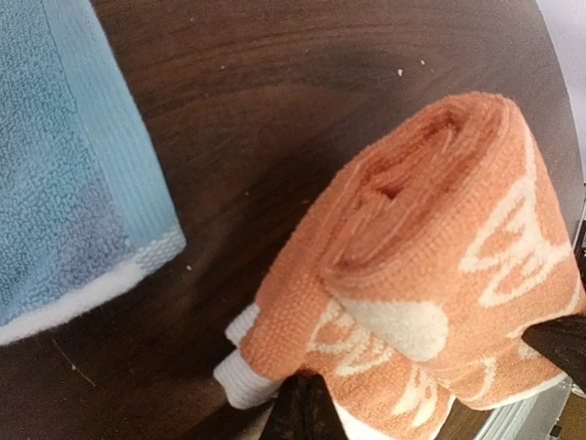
- point 291,225 camera distance (cm): 9.7
- viewer distance to point 436,17 (cm): 13.8
- point 469,70 depth (from camera) (cm): 15.3
- deeper of point 510,369 and point 54,372: point 510,369
- true distance point 510,369 to point 232,280 (cm): 12.1
- camera-to-point 270,11 distance (cm): 9.0
- point 232,280 camera distance (cm): 8.9
